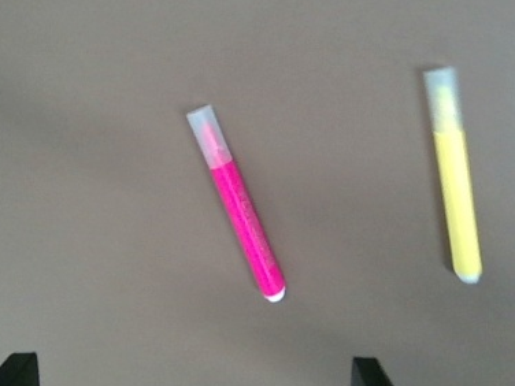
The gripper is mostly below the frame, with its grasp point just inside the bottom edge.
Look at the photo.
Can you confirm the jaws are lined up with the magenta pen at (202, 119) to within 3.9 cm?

no

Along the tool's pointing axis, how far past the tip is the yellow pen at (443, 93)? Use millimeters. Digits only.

140

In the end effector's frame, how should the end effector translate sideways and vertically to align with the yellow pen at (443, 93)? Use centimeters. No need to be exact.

13 to the right; 9 up

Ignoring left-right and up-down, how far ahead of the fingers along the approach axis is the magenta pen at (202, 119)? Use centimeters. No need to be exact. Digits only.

16

